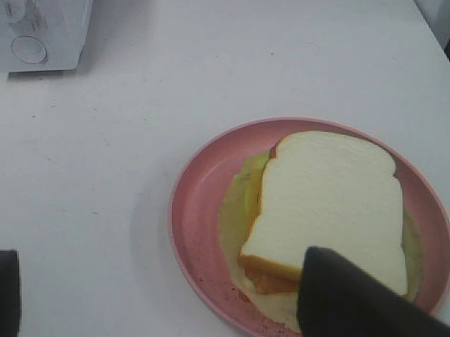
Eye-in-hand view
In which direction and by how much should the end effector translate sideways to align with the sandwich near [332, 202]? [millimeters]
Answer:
131 mm right
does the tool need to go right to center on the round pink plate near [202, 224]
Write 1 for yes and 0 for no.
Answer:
1
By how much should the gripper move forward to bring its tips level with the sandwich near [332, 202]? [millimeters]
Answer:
~212 mm
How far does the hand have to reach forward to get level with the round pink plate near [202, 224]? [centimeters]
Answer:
~25 cm
